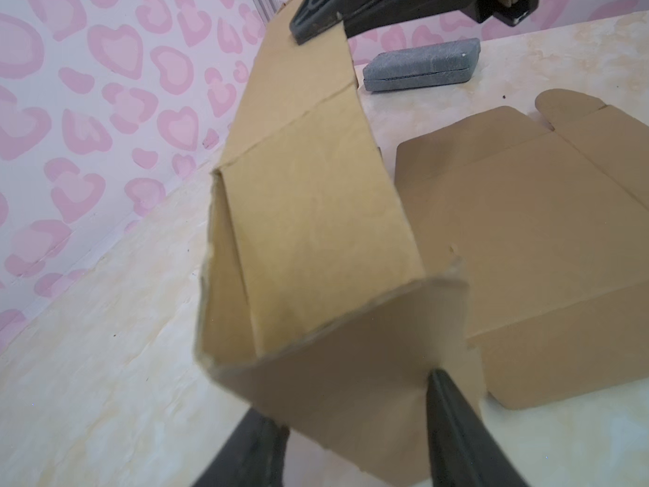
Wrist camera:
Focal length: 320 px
Judging by the wrist camera, the tool tip reaches alignment with the grey block at (433, 65) by moving up.
The side-to-side move that centers the gripper on the cardboard at (586, 217) is 0.153 m right.
The side of the gripper that the grey block at (433, 65) is on is the right.
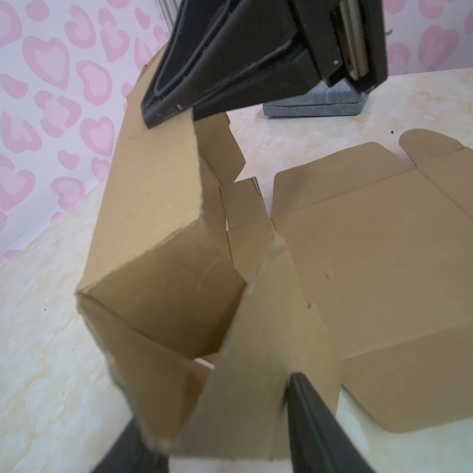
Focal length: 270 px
The side-to-side move that centers the gripper on the cardboard at (433, 258) is 0.152 m right.
